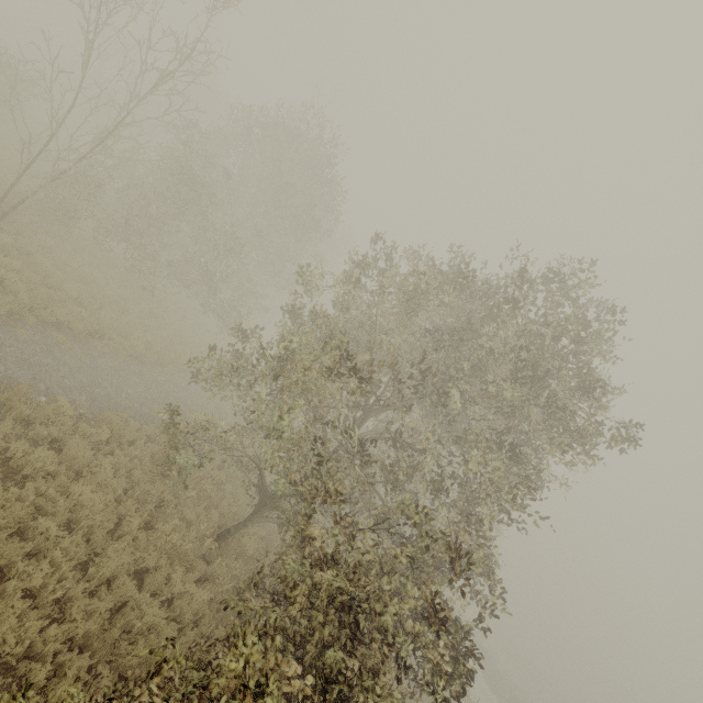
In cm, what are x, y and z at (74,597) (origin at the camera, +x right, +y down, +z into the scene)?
(-510, 452, 647)

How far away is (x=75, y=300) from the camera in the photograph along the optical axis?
13.6 meters

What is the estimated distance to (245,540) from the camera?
1203cm

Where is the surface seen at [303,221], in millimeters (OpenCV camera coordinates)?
(-2651, -7221, 19500)

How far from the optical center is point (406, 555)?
5.22 metres

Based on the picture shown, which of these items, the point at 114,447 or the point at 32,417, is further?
the point at 114,447

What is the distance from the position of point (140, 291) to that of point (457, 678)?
21426 millimetres

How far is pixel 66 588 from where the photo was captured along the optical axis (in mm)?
6551

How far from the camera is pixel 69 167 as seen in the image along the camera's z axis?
38.9 feet

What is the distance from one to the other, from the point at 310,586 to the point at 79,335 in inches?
482

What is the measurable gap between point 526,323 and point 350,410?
4580 millimetres

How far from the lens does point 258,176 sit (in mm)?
20188

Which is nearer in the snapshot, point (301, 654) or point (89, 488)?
point (301, 654)

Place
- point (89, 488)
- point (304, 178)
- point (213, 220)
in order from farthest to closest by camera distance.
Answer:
point (304, 178), point (213, 220), point (89, 488)

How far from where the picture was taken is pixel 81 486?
27.1 ft

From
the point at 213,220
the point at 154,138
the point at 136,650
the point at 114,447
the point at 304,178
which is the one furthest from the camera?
the point at 154,138

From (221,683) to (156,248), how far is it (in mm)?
18822

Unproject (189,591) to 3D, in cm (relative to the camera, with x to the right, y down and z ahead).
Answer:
(-401, 594, 870)

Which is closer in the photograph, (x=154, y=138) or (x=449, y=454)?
(x=449, y=454)

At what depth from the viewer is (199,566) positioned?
31.6 ft

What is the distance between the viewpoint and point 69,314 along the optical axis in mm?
11875
